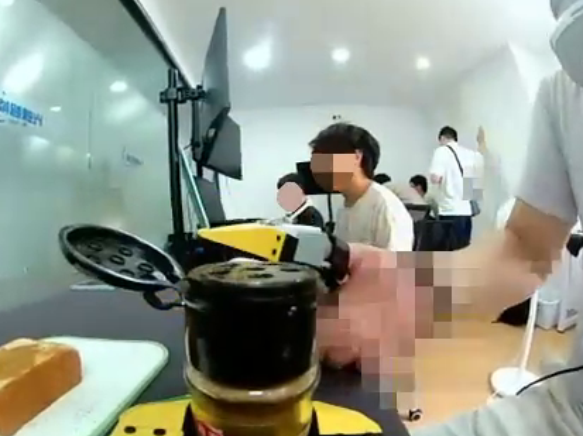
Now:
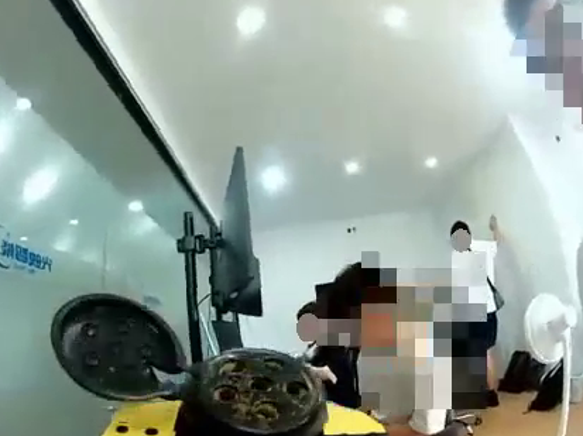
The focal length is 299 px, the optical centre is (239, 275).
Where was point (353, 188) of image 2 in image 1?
[340, 76]
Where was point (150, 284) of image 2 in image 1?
[133, 145]
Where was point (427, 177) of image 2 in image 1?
[418, 78]
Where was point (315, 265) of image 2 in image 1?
[297, 146]
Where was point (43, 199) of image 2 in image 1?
[34, 65]
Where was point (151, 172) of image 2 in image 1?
[136, 47]
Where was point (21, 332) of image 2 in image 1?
[12, 179]
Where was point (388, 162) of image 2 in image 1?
[378, 56]
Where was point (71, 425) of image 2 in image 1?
[55, 271]
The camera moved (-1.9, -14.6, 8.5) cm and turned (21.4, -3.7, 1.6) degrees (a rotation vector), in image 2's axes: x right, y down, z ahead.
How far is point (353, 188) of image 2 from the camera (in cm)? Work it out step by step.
Same point in image 1: (340, 76)
Lens distortion: too large to triangulate
Depth ≈ 273.2 cm
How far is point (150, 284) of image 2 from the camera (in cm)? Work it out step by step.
Same point in image 1: (133, 145)
Lens distortion: too large to triangulate
Depth ≈ 147.5 cm
